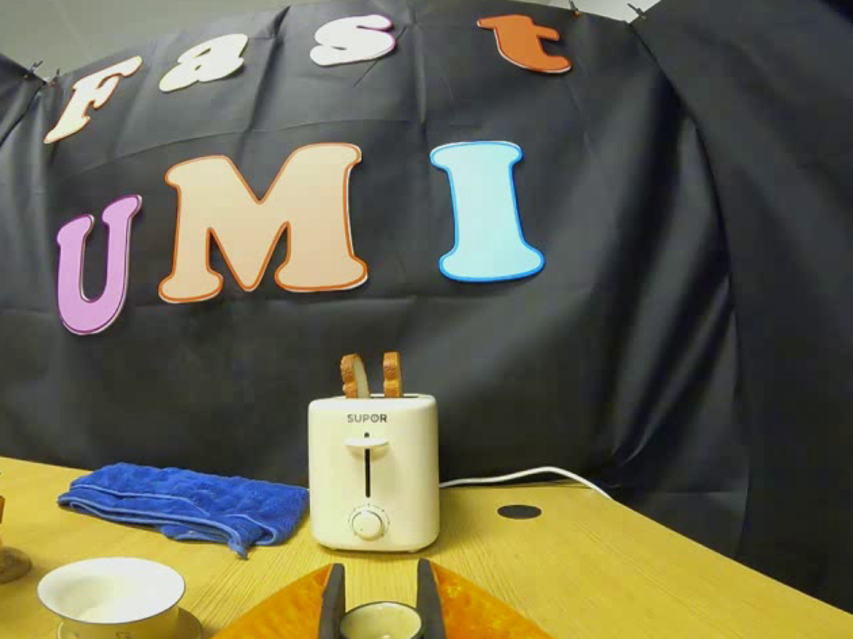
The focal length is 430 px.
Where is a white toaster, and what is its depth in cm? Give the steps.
Position in the image: (368, 435)
Edge pixels: (309, 475), (438, 472)
Span in pixels = √((438 - 309)² + (475 - 472)²) = 129 px
Real span ≈ 13.0 cm
Distance = focal length · real span / span in pixels = 430 · 13.0 / 129 = 43.3 cm
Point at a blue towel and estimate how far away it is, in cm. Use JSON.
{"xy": [243, 513], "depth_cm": 47.2}
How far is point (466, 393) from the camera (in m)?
0.68
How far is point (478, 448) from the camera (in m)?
0.69
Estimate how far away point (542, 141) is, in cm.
67.2
